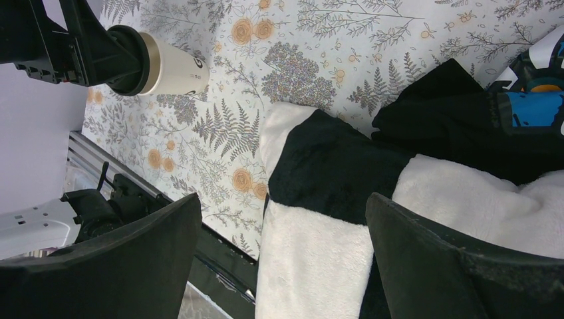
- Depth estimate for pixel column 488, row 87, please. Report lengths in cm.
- Roughly 29.2 centimetres
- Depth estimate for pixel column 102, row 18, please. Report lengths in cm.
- Roughly 61.1 centimetres
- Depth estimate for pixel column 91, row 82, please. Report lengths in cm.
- Roughly 29.8 centimetres
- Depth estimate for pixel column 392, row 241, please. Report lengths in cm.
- Roughly 11.2 centimetres
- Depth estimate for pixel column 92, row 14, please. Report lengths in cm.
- Roughly 29.0 centimetres
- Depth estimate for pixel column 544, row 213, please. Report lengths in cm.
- Roughly 19.6 centimetres
